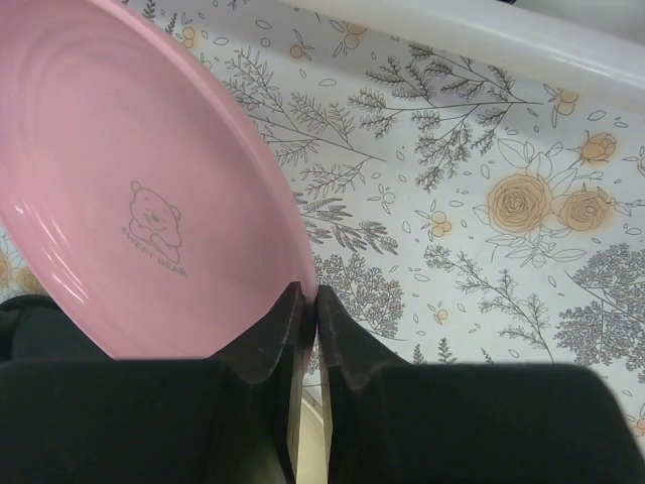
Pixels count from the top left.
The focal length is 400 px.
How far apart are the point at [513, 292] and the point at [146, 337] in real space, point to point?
Just about 24.1 centimeters.

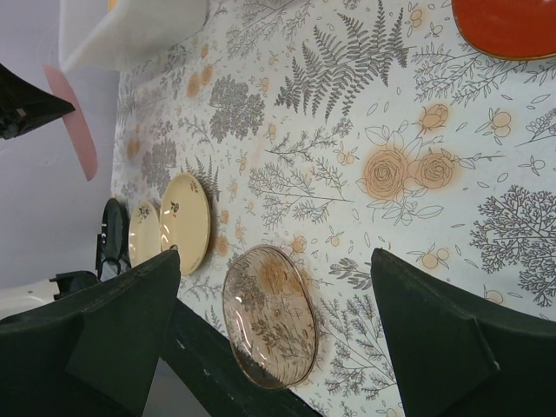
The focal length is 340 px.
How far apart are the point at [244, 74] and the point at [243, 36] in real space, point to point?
Just about 4.9 centimeters.

